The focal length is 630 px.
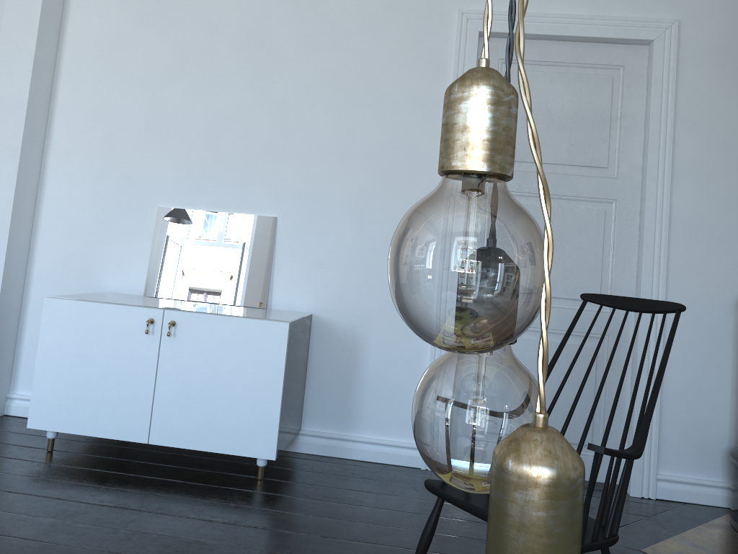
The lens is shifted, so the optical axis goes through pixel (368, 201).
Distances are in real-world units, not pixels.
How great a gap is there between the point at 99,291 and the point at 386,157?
1794 mm

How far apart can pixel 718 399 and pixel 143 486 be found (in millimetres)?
2778

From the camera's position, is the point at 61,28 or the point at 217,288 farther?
the point at 61,28

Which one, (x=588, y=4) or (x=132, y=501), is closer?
(x=132, y=501)

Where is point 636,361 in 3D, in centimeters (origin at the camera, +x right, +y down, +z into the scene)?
(137, 82, 325)

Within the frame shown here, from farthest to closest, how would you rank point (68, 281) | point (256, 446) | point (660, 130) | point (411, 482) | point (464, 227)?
point (68, 281) → point (660, 130) → point (411, 482) → point (256, 446) → point (464, 227)

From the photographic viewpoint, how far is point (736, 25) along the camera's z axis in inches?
133

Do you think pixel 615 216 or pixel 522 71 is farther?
pixel 615 216

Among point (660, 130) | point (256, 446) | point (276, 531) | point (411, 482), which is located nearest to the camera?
point (276, 531)

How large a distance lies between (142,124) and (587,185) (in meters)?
2.53

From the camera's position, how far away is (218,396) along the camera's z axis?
2.90 meters

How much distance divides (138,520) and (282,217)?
64.4 inches

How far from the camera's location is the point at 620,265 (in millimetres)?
3363

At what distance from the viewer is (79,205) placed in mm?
3660

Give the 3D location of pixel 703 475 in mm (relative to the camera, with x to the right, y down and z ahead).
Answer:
(1672, 1366, 3169)

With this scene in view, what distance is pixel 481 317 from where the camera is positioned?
26 centimetres

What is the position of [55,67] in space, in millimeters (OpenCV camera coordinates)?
(-1858, -793, 3765)

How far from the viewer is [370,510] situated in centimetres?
269

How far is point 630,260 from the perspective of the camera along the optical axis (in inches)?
132

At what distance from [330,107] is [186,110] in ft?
2.76

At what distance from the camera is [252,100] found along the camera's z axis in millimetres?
3616

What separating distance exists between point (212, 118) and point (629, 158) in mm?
2317

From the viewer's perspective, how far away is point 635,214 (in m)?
3.38
